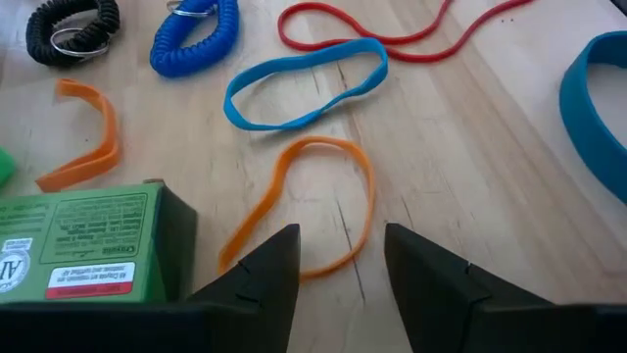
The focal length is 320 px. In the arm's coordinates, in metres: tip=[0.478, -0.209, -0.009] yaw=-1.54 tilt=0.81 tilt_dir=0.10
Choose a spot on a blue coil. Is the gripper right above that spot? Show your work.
Blue coil: at (177, 62)
Where the gripper would land: (345, 235)
Offset right in the image ≈ -0.075 m
Offset up in the image ≈ 0.084 m
Image right, in the arm's axes = (cos(yaw), sin(yaw)) = (cos(-1.54), sin(-1.54)) = (0.031, -1.000)
Image up, in the arm's axes = (-sin(yaw), cos(yaw)) = (1.000, 0.031)
Move = offset right · image right + offset up · image up = -0.075 · (0.031, -1.000) + 0.084 · (1.000, 0.031) = (0.082, 0.078) m
New position = tip + move = (0.478, -0.209) + (0.082, 0.078) = (0.560, -0.131) m
Length of the move = √(0.082² + 0.078²) = 0.113 m
Lined up (within 0.02 m)? 0.113 ≥ 0.02, so no
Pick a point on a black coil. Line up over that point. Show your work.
Black coil: at (88, 40)
Where the gripper would land: (345, 235)
Offset right in the image ≈ -0.128 m
Offset up in the image ≈ 0.105 m
Image right, in the arm's axes = (cos(yaw), sin(yaw)) = (cos(-1.54), sin(-1.54)) = (0.031, -1.000)
Image up, in the arm's axes = (-sin(yaw), cos(yaw)) = (1.000, 0.031)
Move = offset right · image right + offset up · image up = -0.128 · (0.031, -1.000) + 0.105 · (1.000, 0.031) = (0.101, 0.131) m
New position = tip + move = (0.478, -0.209) + (0.101, 0.131) = (0.579, -0.078) m
Length of the move = √(0.101² + 0.131²) = 0.165 m
Lined up to begin with (within 0.02 m)? 0.165 ≥ 0.02, so no
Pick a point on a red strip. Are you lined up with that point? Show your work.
Red strip: at (112, 288)
Where the gripper would land: (345, 235)
Offset right in the image ≈ -0.062 m
Offset up in the image ≈ -0.020 m
Image right, in the arm's axes = (cos(yaw), sin(yaw)) = (cos(-1.54), sin(-1.54)) = (0.031, -1.000)
Image up, in the arm's axes = (-sin(yaw), cos(yaw)) = (1.000, 0.031)
Move = offset right · image right + offset up · image up = -0.062 · (0.031, -1.000) + (-0.020) · (1.000, 0.031) = (-0.022, 0.061) m
New position = tip + move = (0.478, -0.209) + (-0.022, 0.061) = (0.456, -0.148) m
Length of the move = √((-0.022)² + 0.061²) = 0.065 m
Lined up (within 0.02 m)? 0.065 ≥ 0.02, so no
